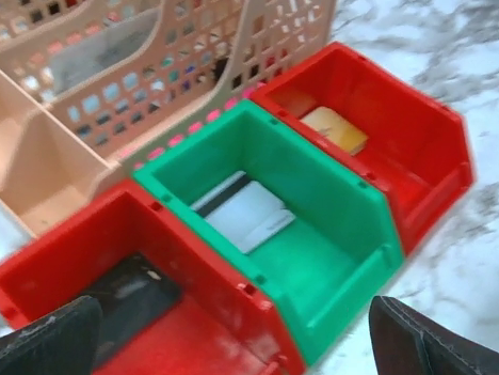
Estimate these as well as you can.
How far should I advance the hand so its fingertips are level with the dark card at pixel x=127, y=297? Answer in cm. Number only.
11.9
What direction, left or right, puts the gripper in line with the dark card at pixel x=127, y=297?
left
